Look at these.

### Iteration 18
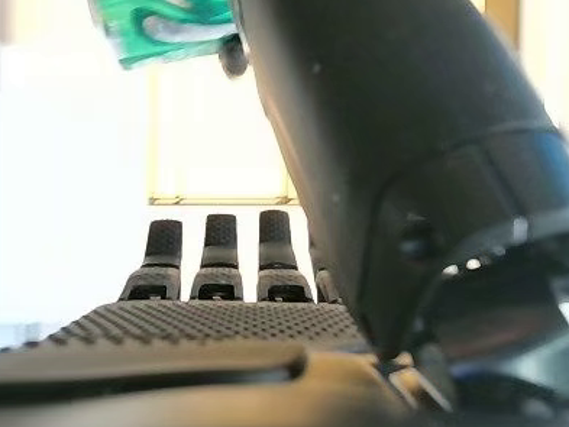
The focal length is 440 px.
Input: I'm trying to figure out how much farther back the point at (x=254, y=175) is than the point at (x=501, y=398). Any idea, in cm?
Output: ~86.6 cm
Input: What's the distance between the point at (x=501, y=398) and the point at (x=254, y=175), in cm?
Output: ~87.6 cm

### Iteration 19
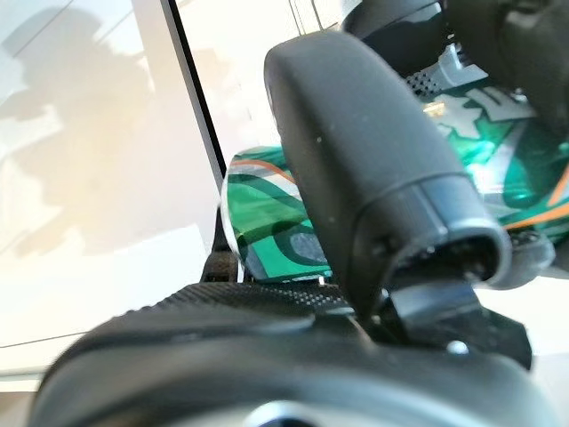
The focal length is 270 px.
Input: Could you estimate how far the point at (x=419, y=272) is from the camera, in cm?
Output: ~5.7 cm
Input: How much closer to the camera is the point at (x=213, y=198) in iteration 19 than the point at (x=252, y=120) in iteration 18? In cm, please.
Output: 64.6 cm
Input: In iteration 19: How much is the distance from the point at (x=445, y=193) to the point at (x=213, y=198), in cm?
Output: ~23.5 cm
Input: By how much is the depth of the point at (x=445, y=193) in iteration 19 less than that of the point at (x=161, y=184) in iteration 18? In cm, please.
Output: 82.3 cm
